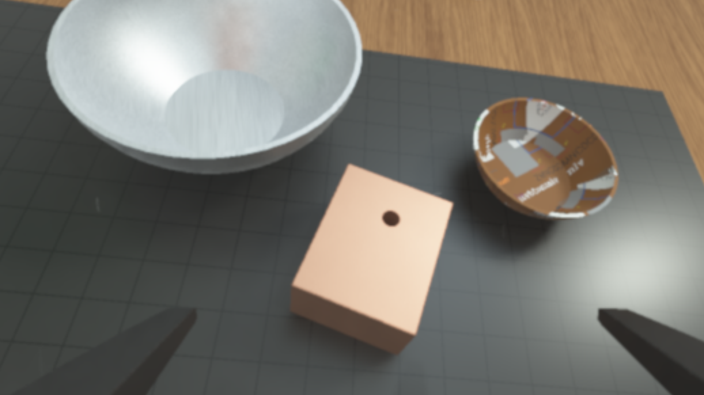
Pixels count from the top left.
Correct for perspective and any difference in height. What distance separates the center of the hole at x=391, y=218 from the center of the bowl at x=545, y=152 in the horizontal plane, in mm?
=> About 105 mm
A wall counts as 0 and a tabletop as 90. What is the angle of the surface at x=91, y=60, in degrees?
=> About 29 deg
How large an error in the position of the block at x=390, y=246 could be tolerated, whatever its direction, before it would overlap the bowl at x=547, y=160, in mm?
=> About 32 mm
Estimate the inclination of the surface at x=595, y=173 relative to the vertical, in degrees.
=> About 29 deg
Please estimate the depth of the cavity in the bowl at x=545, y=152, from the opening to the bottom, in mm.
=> About 23 mm
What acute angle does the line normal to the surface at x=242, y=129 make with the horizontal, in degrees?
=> About 90 deg
